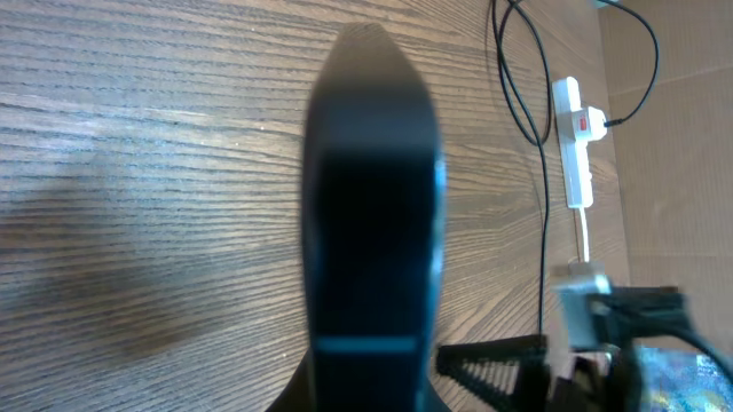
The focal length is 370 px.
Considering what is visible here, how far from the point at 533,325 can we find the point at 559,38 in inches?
19.30

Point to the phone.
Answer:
(372, 216)

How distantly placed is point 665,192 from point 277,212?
2.983ft

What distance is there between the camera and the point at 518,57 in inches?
19.66

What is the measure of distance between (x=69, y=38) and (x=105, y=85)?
0.070 ft

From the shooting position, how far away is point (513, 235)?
440mm

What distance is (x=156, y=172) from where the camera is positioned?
0.173m

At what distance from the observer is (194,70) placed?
0.190m

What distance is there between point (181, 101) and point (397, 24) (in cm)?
20.6

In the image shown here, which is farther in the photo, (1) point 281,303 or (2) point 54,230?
(1) point 281,303

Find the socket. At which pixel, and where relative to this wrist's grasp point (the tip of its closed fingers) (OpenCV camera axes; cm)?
[573,139], offset (31.7, -13.9, 47.3)

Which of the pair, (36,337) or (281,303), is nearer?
(36,337)

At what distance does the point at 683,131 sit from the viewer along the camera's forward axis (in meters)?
0.773

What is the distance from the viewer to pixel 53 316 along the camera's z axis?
143 mm

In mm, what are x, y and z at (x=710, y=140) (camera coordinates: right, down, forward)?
(695, -136, 745)

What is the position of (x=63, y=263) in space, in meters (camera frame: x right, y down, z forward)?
(-0.121, 0.022, 0.146)

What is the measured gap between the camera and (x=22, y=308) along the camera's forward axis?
137mm

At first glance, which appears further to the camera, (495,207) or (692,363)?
(692,363)

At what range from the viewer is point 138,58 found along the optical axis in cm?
17.2
